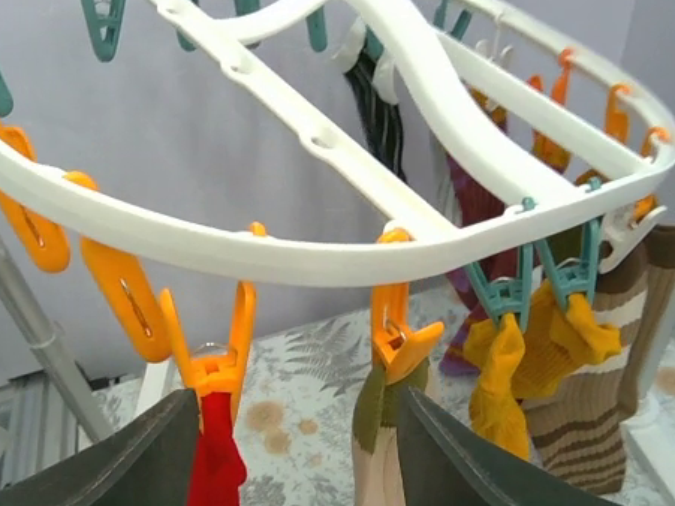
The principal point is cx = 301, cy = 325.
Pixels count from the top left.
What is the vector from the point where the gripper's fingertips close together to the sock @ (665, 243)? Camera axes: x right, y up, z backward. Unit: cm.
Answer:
(22.8, 7.0, -21.3)
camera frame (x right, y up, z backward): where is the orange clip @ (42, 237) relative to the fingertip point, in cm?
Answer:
(-9.4, 5.2, -6.6)
